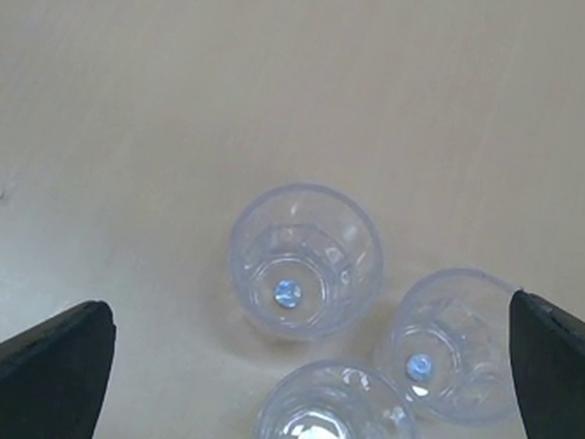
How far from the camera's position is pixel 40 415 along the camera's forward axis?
11.4 centimetres

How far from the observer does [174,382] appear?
0.323m

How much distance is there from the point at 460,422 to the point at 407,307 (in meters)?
0.062

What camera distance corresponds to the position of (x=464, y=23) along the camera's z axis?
40.9cm

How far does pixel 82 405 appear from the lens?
13.2cm

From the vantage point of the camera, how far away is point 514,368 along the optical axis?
14.1 centimetres

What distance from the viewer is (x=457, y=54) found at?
40.0 centimetres

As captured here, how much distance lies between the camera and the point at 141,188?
1.156 ft

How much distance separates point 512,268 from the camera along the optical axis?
14.18 inches

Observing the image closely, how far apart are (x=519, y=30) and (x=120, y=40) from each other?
235 millimetres

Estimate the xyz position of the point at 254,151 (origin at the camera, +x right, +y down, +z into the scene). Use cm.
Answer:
(-2.0, -3.6, 36.6)

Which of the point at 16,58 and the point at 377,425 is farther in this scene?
the point at 16,58

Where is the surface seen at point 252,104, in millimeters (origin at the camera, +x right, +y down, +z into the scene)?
(-21, -62, 375)

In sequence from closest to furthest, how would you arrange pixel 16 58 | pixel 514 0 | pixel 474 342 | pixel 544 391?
pixel 544 391, pixel 474 342, pixel 16 58, pixel 514 0

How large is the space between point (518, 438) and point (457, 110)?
0.181m

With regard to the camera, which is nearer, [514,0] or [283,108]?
[283,108]

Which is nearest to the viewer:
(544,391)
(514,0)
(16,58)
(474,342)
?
(544,391)

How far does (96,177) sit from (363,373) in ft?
0.542

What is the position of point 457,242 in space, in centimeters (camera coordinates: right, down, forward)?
(8.8, 1.2, 36.1)

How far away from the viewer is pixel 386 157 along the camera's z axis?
373mm

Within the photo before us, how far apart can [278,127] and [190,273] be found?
93 millimetres

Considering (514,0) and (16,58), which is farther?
(514,0)

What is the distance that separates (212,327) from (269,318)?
0.091ft
